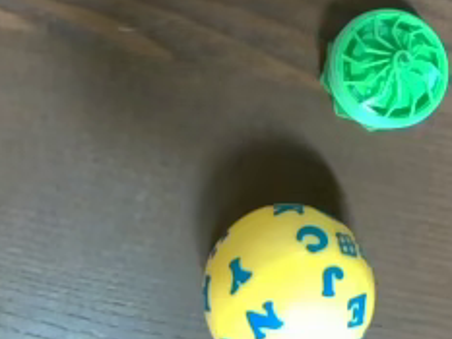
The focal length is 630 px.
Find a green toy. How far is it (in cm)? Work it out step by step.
Pixel: (388, 70)
Endpoints: (322, 69), (449, 69)
Apparent span = 449 - 322 = 127 px
True span ≈ 5.3 cm
Depth = focal length × true span / apparent span = 630 × 5.3 / 127 = 26.3 cm
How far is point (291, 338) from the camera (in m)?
0.217
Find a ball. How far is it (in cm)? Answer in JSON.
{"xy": [291, 293], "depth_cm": 21.7}
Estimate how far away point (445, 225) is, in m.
0.287
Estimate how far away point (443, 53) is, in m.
0.270
